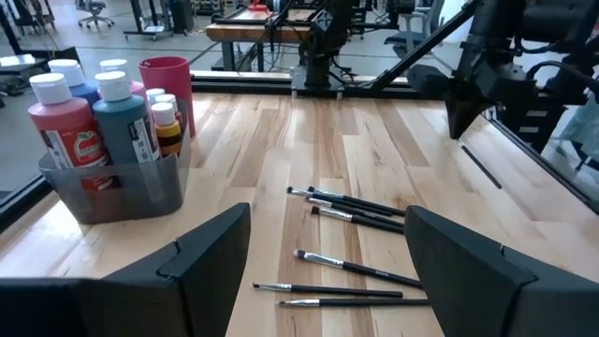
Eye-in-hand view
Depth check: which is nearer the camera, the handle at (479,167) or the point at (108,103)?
Depth-wise, of the handle at (479,167) and the point at (108,103), the nearer is the point at (108,103).
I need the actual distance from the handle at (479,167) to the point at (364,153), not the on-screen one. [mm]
Measured point to point, the handle at (479,167) and the point at (364,153) are 187 millimetres apart.
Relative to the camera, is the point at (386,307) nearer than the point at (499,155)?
yes
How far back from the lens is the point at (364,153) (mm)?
From where the picture was taken, the point at (364,153) is about 515 millimetres away.
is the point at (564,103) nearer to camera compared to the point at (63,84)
no
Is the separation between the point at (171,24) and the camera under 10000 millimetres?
yes
